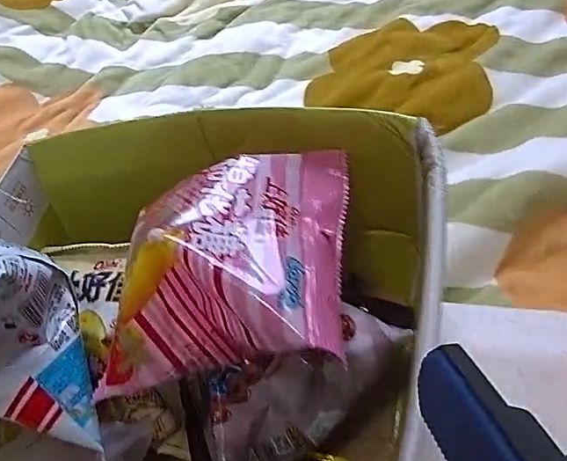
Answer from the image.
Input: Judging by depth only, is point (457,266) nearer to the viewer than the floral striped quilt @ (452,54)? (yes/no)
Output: yes
